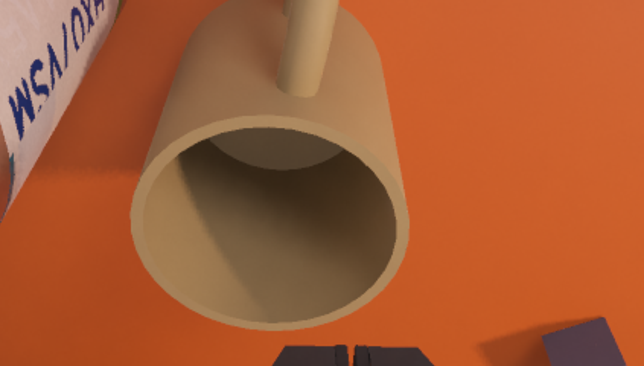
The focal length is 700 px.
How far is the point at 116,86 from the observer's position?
8.98 inches

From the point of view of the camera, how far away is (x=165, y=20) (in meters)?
0.215

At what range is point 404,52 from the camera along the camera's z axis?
0.223 metres

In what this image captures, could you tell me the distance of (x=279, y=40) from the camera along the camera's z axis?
18.0 centimetres

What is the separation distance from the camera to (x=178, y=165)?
206mm

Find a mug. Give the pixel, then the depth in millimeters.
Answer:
(268,188), 235 millimeters

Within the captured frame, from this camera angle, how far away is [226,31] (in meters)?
0.191
